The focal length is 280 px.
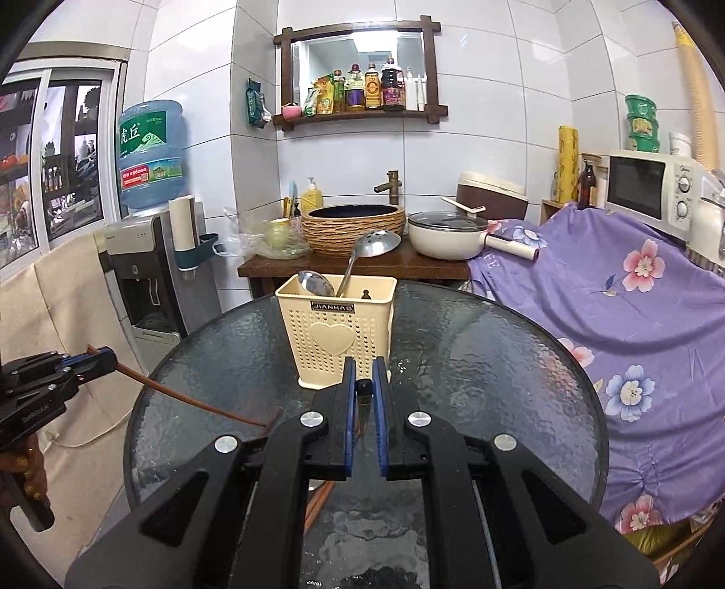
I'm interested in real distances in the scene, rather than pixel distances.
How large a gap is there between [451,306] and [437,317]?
0.221ft

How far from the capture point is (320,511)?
22.0 centimetres

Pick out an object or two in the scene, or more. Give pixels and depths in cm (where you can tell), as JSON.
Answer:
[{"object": "spoon", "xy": [316, 283], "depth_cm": 35.0}, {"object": "water dispenser", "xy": [141, 281]}, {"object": "black chopstick", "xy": [364, 386], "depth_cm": 12.3}, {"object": "purple flowered cloth", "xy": [635, 317]}, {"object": "skimmer", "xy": [379, 240], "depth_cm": 36.5}, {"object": "wooden counter", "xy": [359, 268]}]

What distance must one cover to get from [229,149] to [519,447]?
1076 millimetres

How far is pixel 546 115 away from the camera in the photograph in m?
0.934

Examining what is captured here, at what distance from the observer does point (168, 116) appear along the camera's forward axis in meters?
0.639

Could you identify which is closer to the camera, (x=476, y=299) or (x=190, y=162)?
(x=476, y=299)

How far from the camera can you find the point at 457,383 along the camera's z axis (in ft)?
1.297

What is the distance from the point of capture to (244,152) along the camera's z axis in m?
0.906

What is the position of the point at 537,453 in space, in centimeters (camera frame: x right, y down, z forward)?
(21.9, 20.1, 25.4)

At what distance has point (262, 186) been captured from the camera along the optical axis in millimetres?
1089

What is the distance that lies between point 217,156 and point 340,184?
582mm

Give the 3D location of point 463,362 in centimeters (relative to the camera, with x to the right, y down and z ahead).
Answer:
(17.2, 11.8, 43.8)

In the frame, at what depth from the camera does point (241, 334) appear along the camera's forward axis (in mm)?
543

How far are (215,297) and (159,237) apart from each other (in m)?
0.408

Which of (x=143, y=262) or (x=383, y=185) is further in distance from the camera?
(x=383, y=185)

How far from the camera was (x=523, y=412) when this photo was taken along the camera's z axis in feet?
1.057

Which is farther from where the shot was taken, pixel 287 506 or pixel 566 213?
pixel 566 213
